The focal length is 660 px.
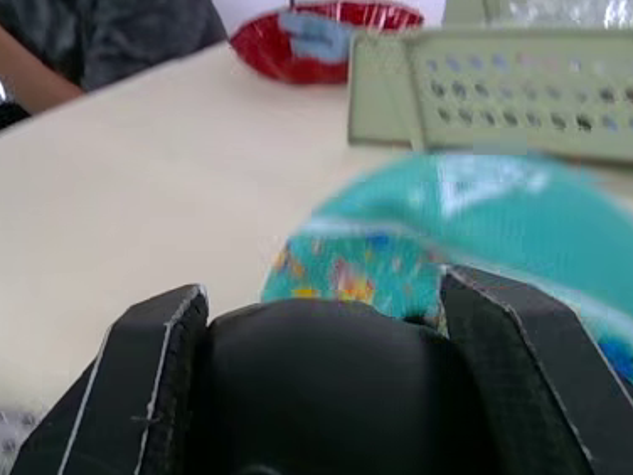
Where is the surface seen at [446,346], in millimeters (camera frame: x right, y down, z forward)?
(17, 14, 88)

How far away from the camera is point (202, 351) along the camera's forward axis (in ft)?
0.28

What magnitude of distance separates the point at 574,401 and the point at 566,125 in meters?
0.50

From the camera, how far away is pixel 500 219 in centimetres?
24.0

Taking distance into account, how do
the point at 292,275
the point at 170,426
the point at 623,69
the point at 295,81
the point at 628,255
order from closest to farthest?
the point at 170,426, the point at 628,255, the point at 292,275, the point at 623,69, the point at 295,81

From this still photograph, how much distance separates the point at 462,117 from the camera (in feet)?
1.84

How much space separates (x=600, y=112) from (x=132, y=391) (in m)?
0.51

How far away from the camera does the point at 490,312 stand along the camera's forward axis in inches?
3.02

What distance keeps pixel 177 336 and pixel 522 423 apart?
0.123ft

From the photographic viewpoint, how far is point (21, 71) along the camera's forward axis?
3.247 feet

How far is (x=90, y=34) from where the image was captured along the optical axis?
1065 millimetres

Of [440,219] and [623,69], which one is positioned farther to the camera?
[623,69]

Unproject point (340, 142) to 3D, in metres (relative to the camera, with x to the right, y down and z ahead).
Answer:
(0.022, -0.090, 0.636)

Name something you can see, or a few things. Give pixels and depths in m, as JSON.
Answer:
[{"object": "ball", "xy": [527, 238], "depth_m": 0.235}]

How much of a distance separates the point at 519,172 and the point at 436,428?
0.636ft

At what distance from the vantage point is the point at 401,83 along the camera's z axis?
565 mm

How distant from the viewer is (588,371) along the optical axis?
0.07m

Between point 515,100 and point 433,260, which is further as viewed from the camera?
point 515,100
